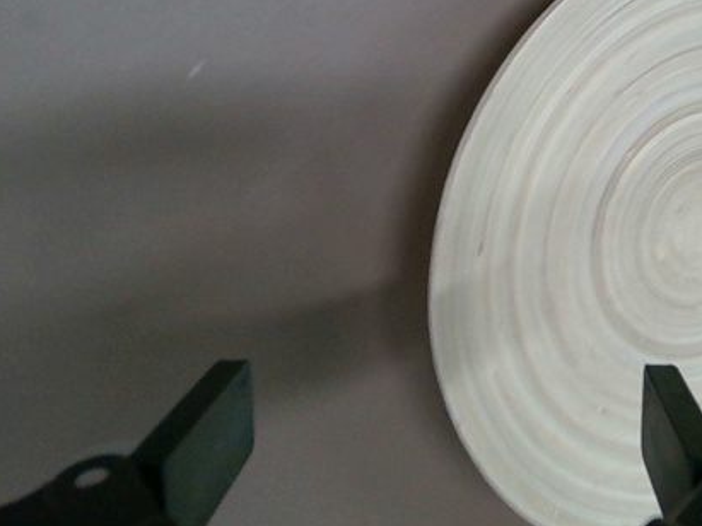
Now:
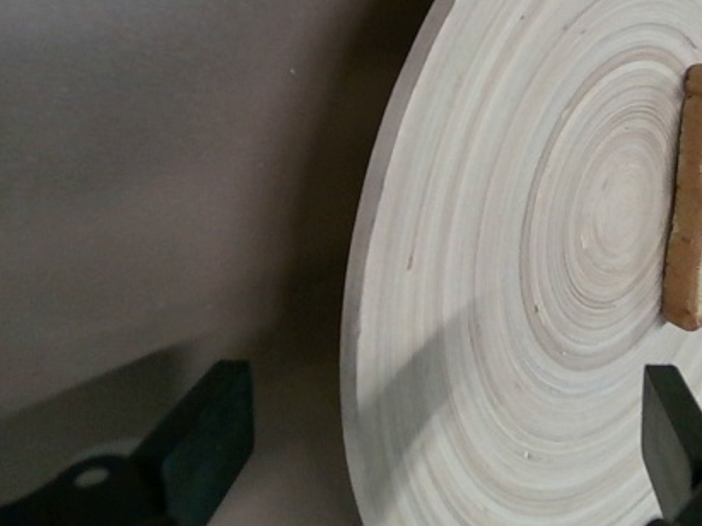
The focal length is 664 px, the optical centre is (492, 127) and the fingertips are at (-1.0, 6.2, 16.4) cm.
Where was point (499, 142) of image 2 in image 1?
[561, 175]
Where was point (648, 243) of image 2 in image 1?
out of view
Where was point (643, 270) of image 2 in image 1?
out of view
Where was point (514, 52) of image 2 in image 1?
[567, 112]
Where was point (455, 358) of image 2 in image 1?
[528, 322]
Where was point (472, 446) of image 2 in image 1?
[545, 388]
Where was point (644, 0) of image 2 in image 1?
out of view
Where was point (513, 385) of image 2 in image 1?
[586, 353]
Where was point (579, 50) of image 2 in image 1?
[638, 107]
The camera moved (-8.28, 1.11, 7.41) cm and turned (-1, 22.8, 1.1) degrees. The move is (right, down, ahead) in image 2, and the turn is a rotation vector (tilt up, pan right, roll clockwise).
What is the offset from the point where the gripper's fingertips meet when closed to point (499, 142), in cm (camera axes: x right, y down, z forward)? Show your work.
Same point in image 1: (561, 175)
Lens distortion: small
With the camera's turn undone = (561, 175) rotated by (1, -22.8, -1.1) degrees = (292, 166)
Shift in x = 292 - 499 = -207 px
Pixels from centre = 292 - 492 = -200 px
Depth = (focal length * move right - pixels from centre * move ahead) / shift = (664 * (-8.28) - (-200) * 7.41) / (-207) = (-5497.92 - (-1482)) / (-207) = -4015.92 / (-207) = 19.4 cm
Right of the camera = (x - centre x) * depth / focal length = (499 - 492) * 19.4 / 664 = 0.2 cm
Down from the camera = (y - centre y) * depth / focal length = (142 - 127) * 19.4 / 664 = 0.4 cm
Offset = (right, down, depth) - fingertips = (0.2, 0.4, 19.4) - (-1.0, 6.2, 16.4) = (1.2, -5.8, 3.0) cm
Would the fingertips close on that exact spot? no
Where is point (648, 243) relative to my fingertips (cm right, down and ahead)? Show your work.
Same point in image 1: out of view, so can't triangulate
Depth: about 28.7 cm
Right of the camera = (x - centre x) * depth / focal length = (648 - 492) * 28.7 / 664 = 6.7 cm
Down from the camera = (y - centre y) * depth / focal length = (243 - 127) * 28.7 / 664 = 5.0 cm
Offset = (right, down, depth) - fingertips = (6.7, 5.0, 28.7) - (-1.0, 6.2, 16.4) = (7.7, -1.2, 12.3) cm
Would the fingertips close on that exact spot? no
